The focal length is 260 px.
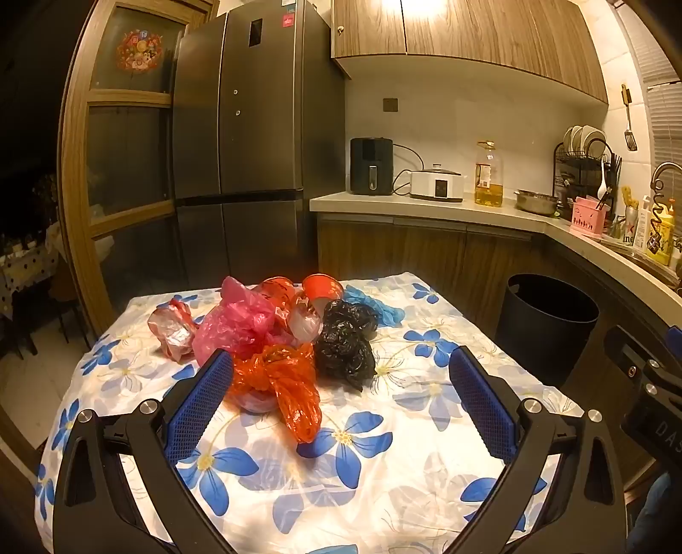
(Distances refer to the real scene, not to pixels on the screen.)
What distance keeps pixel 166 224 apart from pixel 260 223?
2.171 ft

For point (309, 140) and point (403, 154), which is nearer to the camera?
point (309, 140)

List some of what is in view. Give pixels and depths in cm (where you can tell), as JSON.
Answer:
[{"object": "pink bag", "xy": [234, 320], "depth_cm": 28.8}, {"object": "black bag", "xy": [345, 341], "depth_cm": 31.8}, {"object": "orange bag", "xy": [283, 383], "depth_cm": 24.5}, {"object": "table", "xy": [383, 447], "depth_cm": 23.8}, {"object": "blue glove", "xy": [375, 305]}]

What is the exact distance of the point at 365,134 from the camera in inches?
54.64

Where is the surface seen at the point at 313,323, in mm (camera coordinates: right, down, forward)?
(-40, 68, 399)

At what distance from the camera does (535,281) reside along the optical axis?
0.49 meters

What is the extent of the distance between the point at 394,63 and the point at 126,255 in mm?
1652

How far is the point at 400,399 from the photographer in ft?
0.98

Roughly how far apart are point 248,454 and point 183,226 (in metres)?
1.25

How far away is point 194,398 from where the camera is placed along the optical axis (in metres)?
0.07

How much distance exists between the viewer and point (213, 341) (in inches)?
11.21

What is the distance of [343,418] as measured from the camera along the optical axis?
273 mm

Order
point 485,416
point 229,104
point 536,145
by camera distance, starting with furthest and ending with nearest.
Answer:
1. point 536,145
2. point 229,104
3. point 485,416

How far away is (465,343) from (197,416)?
432mm

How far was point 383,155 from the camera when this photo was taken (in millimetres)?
1218

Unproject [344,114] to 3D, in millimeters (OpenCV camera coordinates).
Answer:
(28, -967, 1333)

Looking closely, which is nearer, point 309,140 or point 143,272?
point 309,140

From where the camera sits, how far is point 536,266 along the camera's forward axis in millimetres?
877
